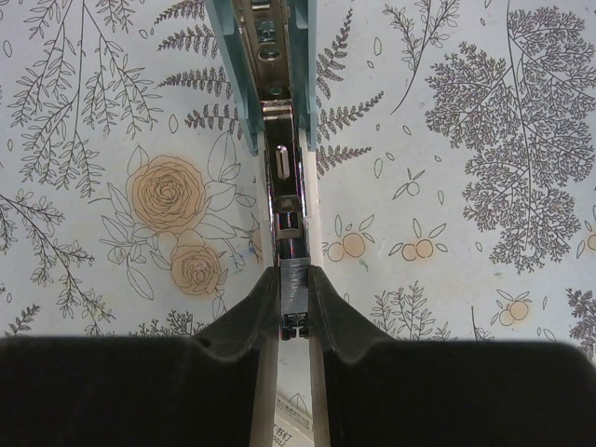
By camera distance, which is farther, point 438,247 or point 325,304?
point 438,247

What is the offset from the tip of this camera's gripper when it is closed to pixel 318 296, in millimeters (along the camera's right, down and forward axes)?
(7, 1, -43)

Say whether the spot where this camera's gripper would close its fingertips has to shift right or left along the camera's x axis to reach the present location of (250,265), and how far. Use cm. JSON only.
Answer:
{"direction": "left", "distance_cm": 2.4}

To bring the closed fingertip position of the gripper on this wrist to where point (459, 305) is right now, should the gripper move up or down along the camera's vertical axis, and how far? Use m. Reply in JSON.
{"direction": "down", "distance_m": 0.022}

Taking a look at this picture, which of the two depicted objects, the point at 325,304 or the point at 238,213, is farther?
the point at 238,213

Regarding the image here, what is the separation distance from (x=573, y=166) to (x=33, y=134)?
276 millimetres

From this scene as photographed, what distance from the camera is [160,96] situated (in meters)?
0.182

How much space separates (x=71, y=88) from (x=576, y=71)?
25.4 centimetres

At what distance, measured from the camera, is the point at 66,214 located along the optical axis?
18.7 cm

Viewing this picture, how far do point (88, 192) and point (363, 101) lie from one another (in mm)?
147

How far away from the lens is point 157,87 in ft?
0.596

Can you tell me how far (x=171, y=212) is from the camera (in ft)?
0.613

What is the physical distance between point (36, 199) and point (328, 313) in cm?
17.4

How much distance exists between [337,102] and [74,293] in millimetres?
168

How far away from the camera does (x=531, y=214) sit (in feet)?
0.613

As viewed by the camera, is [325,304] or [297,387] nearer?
[325,304]

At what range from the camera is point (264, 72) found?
0.122m

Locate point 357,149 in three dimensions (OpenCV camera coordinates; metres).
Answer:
(0.030, -0.039, 0.184)

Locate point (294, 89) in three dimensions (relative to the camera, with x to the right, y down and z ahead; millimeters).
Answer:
(-1, -49, 130)

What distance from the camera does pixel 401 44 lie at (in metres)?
0.180

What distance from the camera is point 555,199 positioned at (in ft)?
0.611

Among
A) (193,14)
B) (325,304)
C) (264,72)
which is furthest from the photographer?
(193,14)

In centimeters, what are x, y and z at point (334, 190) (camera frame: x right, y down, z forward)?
(1.8, -1.9, 18.6)

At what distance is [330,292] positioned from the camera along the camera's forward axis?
0.110m

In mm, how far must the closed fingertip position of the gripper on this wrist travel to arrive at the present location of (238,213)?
54

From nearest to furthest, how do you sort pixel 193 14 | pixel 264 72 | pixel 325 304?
1. pixel 325 304
2. pixel 264 72
3. pixel 193 14

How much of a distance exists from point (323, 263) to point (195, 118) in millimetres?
98
